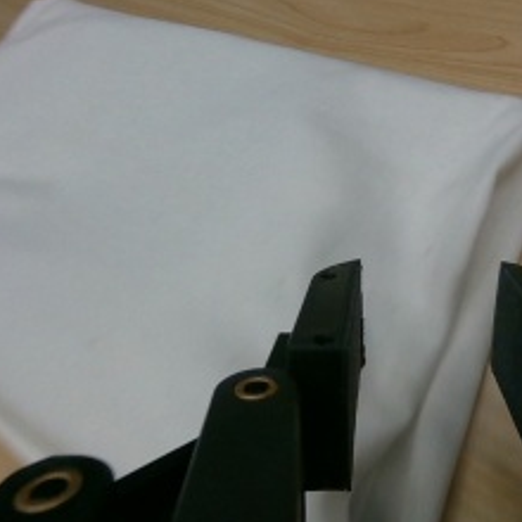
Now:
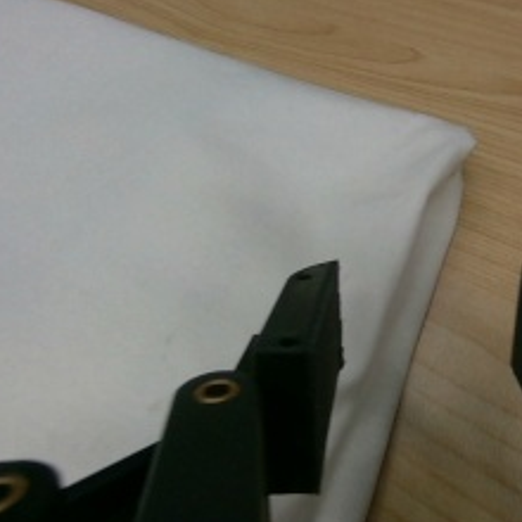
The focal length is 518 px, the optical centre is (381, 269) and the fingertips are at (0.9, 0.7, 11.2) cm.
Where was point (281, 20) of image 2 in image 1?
[377, 23]
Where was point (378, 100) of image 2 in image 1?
[468, 86]
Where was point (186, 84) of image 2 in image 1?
[297, 85]
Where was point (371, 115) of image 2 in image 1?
[461, 98]
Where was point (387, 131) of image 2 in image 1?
[474, 115]
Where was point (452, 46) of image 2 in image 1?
out of view
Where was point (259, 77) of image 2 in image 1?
[361, 72]
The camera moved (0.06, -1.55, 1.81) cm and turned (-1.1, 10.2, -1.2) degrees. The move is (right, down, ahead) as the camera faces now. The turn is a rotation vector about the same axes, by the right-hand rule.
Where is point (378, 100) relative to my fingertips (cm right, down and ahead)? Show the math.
Same point in image 1: (468, 86)
Lens distortion: small
Corrected for the turn = (468, 86) rotated by (1.1, -10.2, 1.2) degrees = (379, 78)
Disparity in y = 78 − 100 = -22 px
Pixels from centre = 78 − 269 = -191 px
Depth = (focal length × move down − pixels from centre × move ahead) ÷ disparity = (518 × (-1.55) − (-191) × 1.81) ÷ (-22) = (-802.9 − (-345.71)) ÷ (-22) = -457.19 ÷ (-22) = 20.8 cm
Right of the camera = (x − centre x) × depth ÷ focal length = (378 − 381) × 20.8 ÷ 518 = -0.1 cm
Down from the camera = (y − centre y) × depth ÷ focal length = (100 − 269) × 20.8 ÷ 518 = -6.8 cm
From the fingertips = (right, down, depth) − fingertips = (-0.1, -6.8, 20.8) − (0.9, 0.7, 11.2) = (-1.0, -7.5, 9.6) cm
Would the fingertips close on that exact spot? no
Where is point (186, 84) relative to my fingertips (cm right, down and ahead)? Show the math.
Same point in image 1: (297, 85)
Lens distortion: small
Corrected for the turn = (297, 85) rotated by (1.1, -10.2, 1.2) degrees = (202, 62)
Disparity in y = 62 − 84 = -22 px
Pixels from centre = 62 − 269 = -207 px
Depth = (focal length × move down − pixels from centre × move ahead) ÷ disparity = (518 × (-1.55) − (-207) × 1.81) ÷ (-22) = (-802.9 − (-374.67)) ÷ (-22) = -428.23 ÷ (-22) = 19.5 cm
Right of the camera = (x − centre x) × depth ÷ focal length = (186 − 381) × 19.5 ÷ 518 = -7.3 cm
Down from the camera = (y − centre y) × depth ÷ focal length = (84 − 269) × 19.5 ÷ 518 = -7.0 cm
From the fingertips = (right, down, depth) − fingertips = (-7.3, -7.0, 19.5) − (0.9, 0.7, 11.2) = (-8.2, -7.7, 8.3) cm
Would the fingertips close on that exact spot? no
